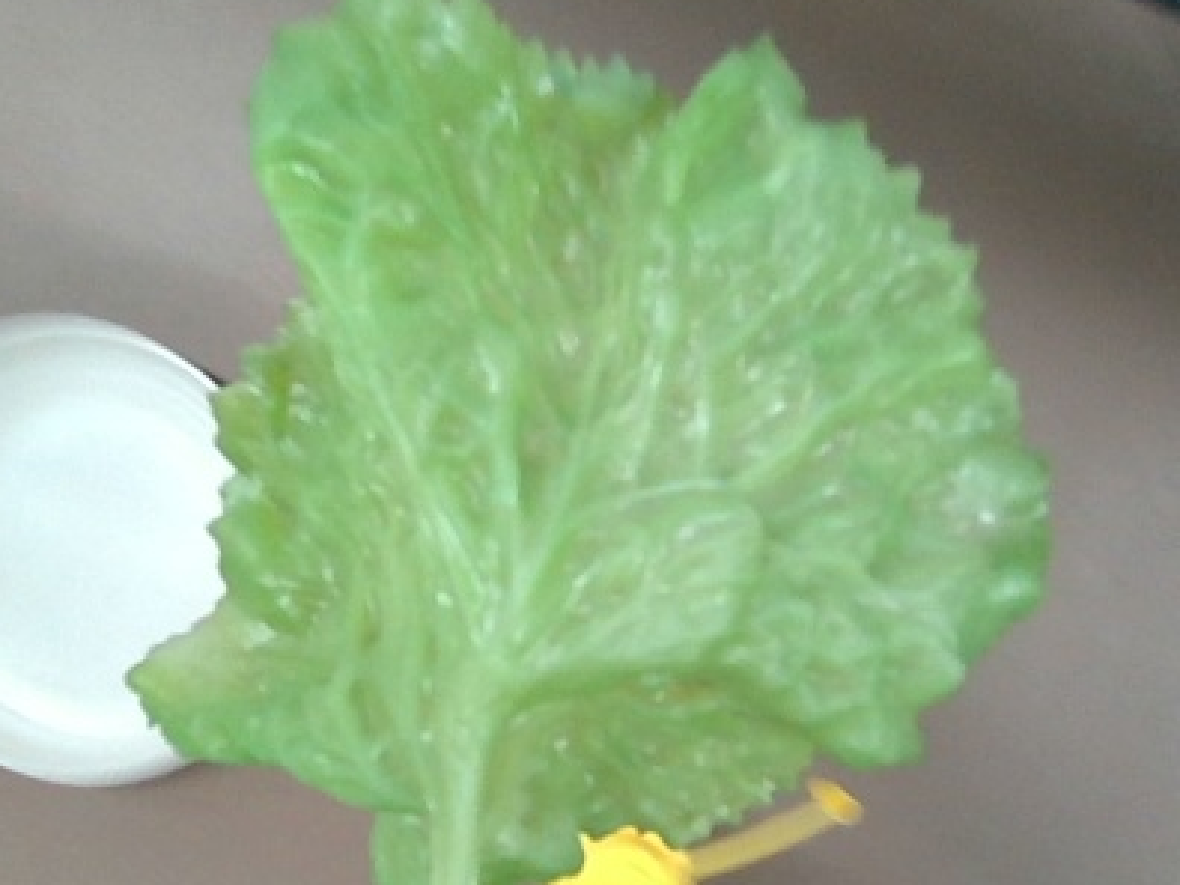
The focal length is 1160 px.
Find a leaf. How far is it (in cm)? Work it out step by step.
Position in the image: (597, 502)
Opposite edges: (172, 740), (884, 156)
Apparent size = sqrt((884 - 172)**2 + (740 - 156)**2) = 921 px
Actual size ~ 11.4 cm
Distance from the camera = focal length * actual size / apparent size = 1160 * 11.4 / 921 = 14.4 cm
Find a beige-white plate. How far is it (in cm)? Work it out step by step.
Position in the image: (1, 552)
Opposite edges: (18, 773), (41, 315)
Apparent size = sqrt((41 - 18)**2 + (773 - 315)**2) = 459 px
Actual size ~ 20.0 cm
Distance from the camera = focal length * actual size / apparent size = 1160 * 20.0 / 459 = 50.5 cm
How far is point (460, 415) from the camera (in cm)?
13.2
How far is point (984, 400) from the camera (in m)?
0.140
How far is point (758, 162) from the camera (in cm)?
13.5
